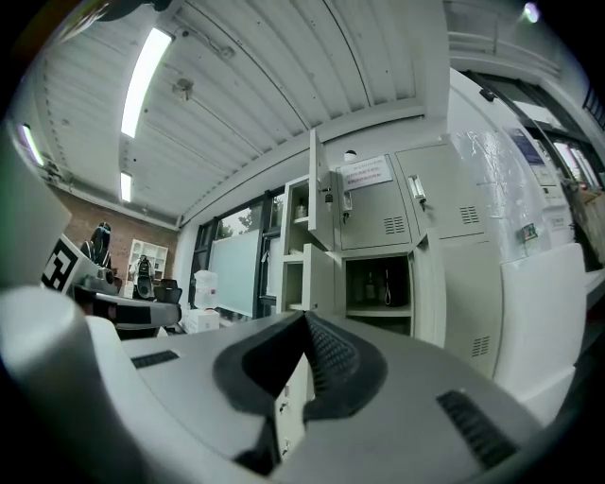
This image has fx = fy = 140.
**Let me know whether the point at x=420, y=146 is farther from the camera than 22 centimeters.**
yep

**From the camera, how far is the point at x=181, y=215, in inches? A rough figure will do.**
134 inches.

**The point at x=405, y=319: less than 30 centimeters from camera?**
nope

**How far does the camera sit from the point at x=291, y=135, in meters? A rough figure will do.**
Approximately 1.51 meters.

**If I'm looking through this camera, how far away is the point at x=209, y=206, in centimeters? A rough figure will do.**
Around 258 centimeters.

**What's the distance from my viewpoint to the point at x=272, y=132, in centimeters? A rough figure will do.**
Estimated at 146 centimeters.

